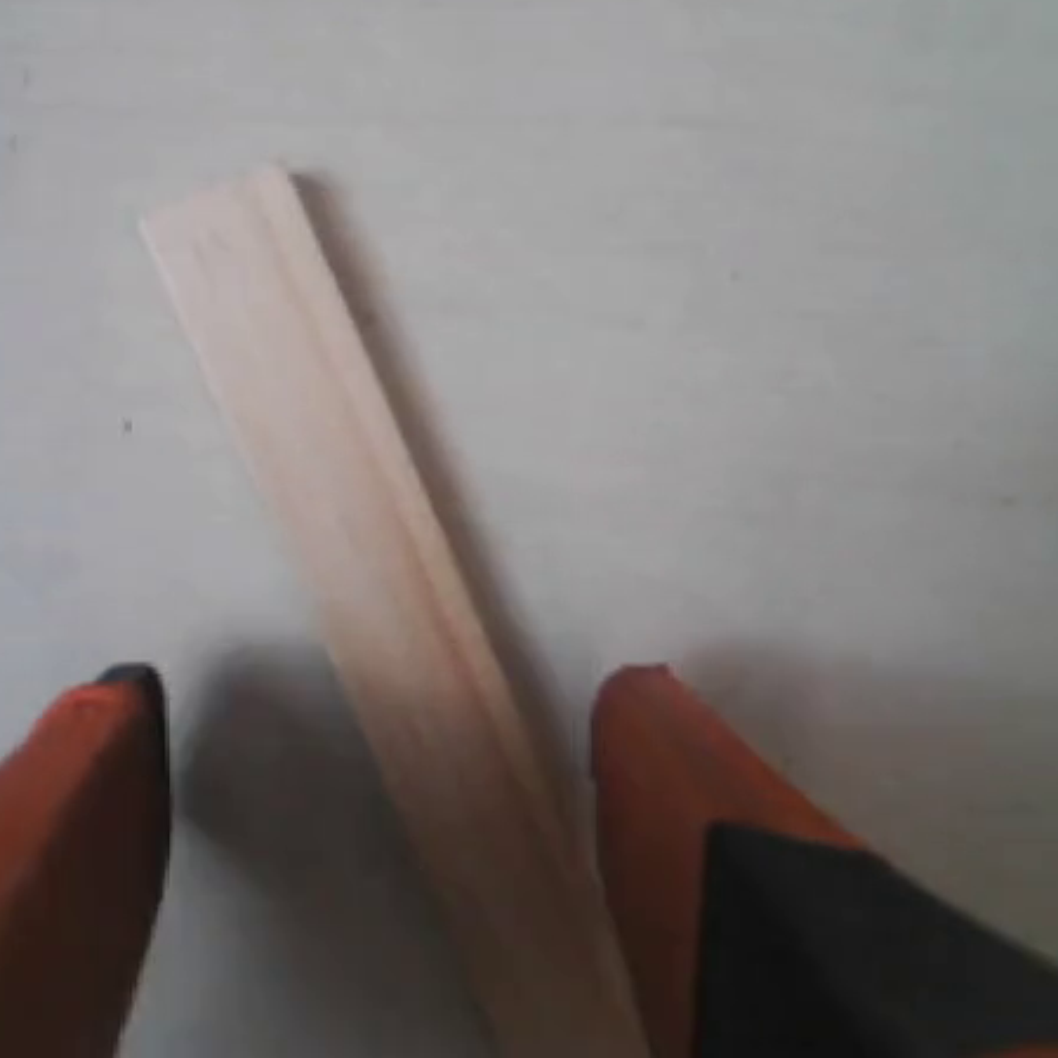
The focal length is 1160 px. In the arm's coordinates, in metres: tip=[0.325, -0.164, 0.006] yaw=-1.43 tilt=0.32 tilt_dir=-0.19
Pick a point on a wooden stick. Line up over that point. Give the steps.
Wooden stick: at (236, 255)
Where the gripper would land: (387, 726)
Gap right in the image ≈ -0.017 m
Gap up in the image ≈ 0.052 m
Image right, in the arm's axes = (cos(yaw), sin(yaw)) = (cos(-1.43), sin(-1.43)) = (0.140, -0.990)
Image up, in the arm's axes = (-sin(yaw), cos(yaw)) = (0.990, 0.140)
Move = gap right × image right + gap up × image up = -0.017 × (0.140, -0.990) + 0.052 × (0.990, 0.140) = (0.049, 0.024) m
Target = tip + move = (0.325, -0.164) + (0.049, 0.024) = (0.374, -0.140) m
Distance to move = √(0.049² + 0.024²) = 0.055 m
Lined up before moving (within 0.02 m)? 0.055 ≥ 0.02, so no
